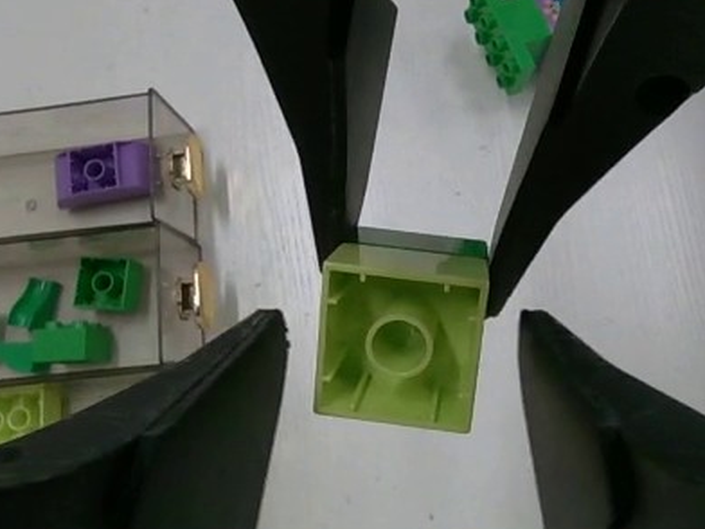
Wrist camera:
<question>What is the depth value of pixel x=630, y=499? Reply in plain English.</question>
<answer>The image puts pixel x=630, y=499 at a depth of 7.0 cm.</answer>
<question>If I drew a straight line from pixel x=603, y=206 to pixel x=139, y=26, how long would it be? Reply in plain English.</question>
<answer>From pixel x=603, y=206 to pixel x=139, y=26 it is 33.6 cm.</answer>
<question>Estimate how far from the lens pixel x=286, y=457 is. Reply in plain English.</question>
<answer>The image puts pixel x=286, y=457 at a depth of 42.7 cm.</answer>
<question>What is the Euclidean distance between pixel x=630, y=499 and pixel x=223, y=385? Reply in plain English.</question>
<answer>From pixel x=630, y=499 to pixel x=223, y=385 it is 6.3 cm.</answer>
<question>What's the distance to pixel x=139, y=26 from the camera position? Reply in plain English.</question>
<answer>From where the picture was taken, pixel x=139, y=26 is about 49.6 cm away.</answer>
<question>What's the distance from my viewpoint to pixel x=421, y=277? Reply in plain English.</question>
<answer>The image puts pixel x=421, y=277 at a depth of 14.0 cm.</answer>
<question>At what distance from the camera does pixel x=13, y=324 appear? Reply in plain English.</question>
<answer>From the lens, pixel x=13, y=324 is about 44.7 cm away.</answer>
